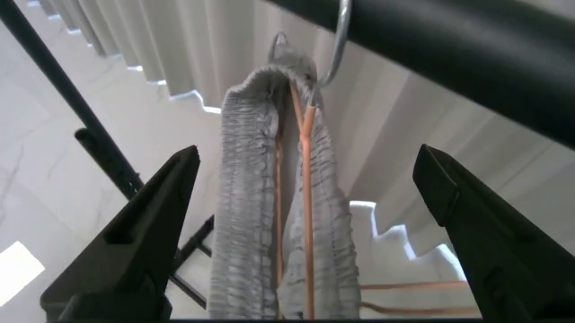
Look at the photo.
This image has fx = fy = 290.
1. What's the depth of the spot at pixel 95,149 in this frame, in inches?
Maybe 19.7 in.
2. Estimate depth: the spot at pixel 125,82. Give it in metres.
I'd say 1.543 m.
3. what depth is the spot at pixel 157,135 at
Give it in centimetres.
Maybe 138.1 cm.
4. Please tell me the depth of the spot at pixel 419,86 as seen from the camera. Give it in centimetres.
Close to 72.7 cm.
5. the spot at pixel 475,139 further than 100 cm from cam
no
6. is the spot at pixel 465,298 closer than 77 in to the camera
yes
